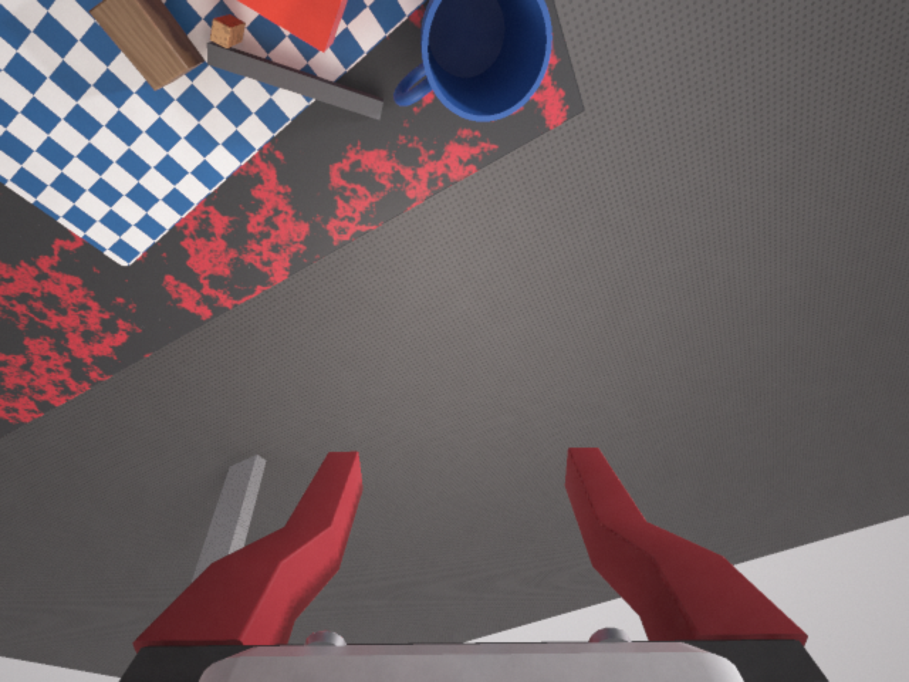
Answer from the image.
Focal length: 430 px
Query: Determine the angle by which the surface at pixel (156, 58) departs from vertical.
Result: 90°
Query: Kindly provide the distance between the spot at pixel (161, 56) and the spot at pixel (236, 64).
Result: 61 millimeters
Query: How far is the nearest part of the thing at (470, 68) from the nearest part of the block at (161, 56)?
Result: 180 millimeters
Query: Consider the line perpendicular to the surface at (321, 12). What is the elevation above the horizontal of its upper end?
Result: 90°
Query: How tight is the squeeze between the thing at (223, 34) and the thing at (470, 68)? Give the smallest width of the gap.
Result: 142 millimeters
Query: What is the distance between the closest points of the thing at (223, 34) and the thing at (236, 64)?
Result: 8 millimeters
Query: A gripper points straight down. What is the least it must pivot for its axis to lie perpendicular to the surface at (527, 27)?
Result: 87°
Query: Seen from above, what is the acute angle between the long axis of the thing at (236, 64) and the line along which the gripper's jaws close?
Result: 20°
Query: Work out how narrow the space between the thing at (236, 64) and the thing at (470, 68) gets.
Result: 33 millimeters
